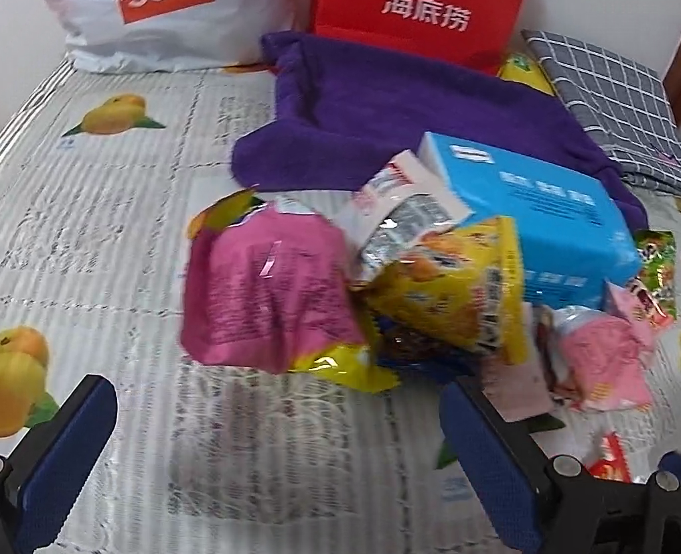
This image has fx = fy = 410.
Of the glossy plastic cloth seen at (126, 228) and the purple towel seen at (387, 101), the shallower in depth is the glossy plastic cloth.
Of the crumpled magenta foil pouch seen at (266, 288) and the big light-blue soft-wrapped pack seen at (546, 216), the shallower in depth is the crumpled magenta foil pouch.
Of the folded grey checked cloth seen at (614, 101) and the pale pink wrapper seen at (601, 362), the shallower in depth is the pale pink wrapper.
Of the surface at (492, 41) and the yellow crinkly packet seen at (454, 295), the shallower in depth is the yellow crinkly packet seen at (454, 295).
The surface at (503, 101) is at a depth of 42.2cm.
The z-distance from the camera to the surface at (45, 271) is 18.5cm.
